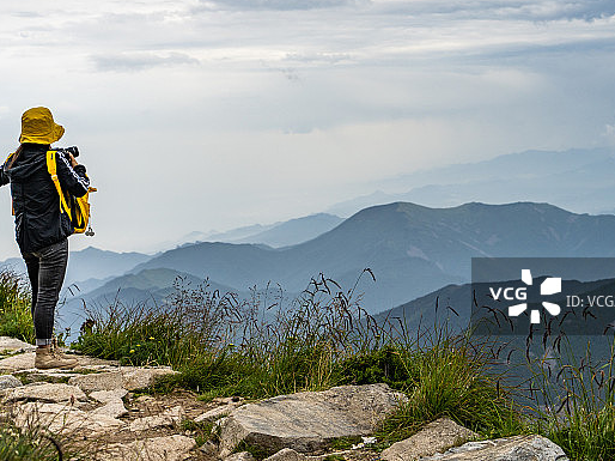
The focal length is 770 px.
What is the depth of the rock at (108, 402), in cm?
639.5
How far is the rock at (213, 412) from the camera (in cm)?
582.0
